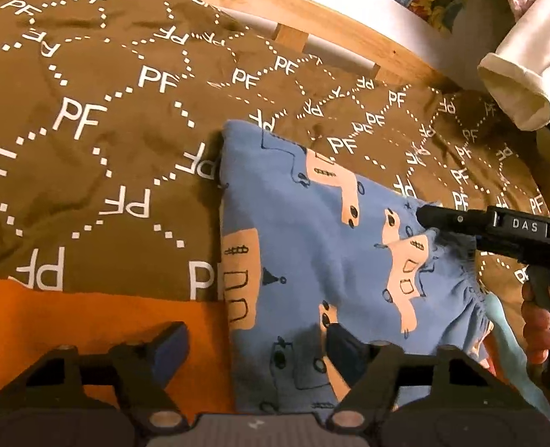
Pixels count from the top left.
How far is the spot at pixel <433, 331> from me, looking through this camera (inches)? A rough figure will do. 7
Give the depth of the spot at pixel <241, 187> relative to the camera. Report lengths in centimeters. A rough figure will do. 18
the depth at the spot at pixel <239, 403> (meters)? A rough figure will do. 0.13
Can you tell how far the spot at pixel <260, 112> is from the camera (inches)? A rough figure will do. 11
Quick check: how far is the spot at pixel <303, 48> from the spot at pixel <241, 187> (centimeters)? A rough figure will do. 36
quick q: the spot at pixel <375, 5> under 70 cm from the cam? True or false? True.
